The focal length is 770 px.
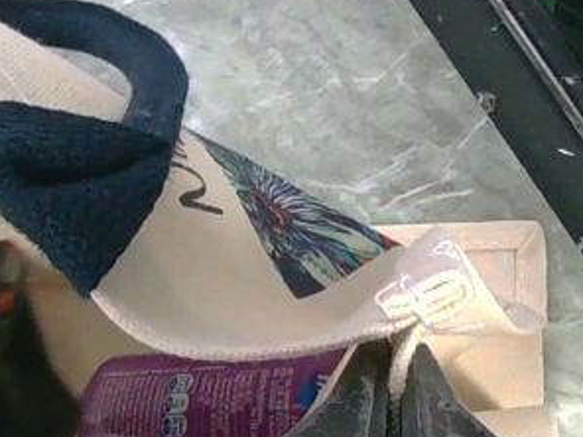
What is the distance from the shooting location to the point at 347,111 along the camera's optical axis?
1.147 ft

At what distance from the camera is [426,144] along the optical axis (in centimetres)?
33.6

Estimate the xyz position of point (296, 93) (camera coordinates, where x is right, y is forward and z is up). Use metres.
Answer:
(0.003, 0.358, 0.057)

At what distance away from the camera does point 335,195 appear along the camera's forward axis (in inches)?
13.63

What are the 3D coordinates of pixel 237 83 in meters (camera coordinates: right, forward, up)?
(-0.024, 0.368, 0.062)

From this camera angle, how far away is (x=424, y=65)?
34.2cm

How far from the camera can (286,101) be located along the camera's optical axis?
0.359 metres

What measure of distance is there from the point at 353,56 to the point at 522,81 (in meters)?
0.078

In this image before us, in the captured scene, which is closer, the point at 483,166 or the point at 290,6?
the point at 483,166

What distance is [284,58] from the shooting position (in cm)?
36.2

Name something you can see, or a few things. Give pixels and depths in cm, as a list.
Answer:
- purple can [182, 400]: 29.1 cm

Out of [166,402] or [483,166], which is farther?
[483,166]

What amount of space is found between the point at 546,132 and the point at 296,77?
116 mm

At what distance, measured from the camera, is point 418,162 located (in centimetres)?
33.6

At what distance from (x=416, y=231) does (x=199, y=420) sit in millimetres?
119

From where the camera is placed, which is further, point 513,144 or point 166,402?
point 513,144

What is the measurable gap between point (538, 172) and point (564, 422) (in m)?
0.110

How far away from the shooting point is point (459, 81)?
1.103ft
